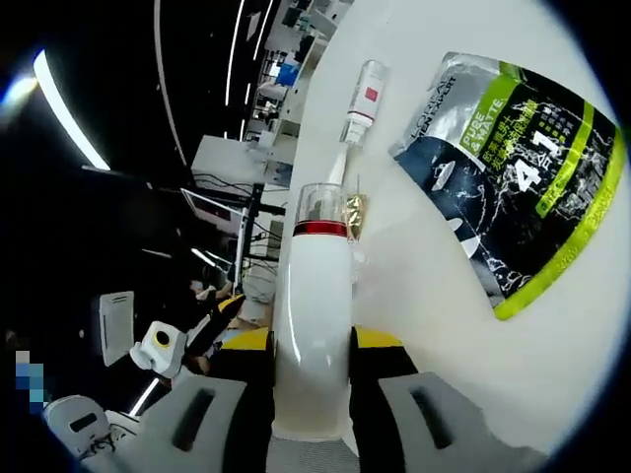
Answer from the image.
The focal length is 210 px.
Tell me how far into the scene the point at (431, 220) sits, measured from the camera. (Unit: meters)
The distance between the lens and the point at (431, 220) is 0.123 meters.
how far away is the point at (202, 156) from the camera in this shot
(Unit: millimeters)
In camera coordinates, the point at (202, 156) has a depth of 3997 millimeters.
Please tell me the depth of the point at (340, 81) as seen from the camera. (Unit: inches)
Along the camera's viewing axis, the point at (340, 81) is 14.5 inches out.
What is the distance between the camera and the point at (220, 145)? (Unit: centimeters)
The distance from the camera to the point at (220, 145) is 410.0 centimeters.
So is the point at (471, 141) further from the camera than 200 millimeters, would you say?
no
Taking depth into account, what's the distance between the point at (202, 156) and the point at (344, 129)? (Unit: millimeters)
distance from the point at (202, 156) to the point at (344, 129) is roughly 4835 millimeters
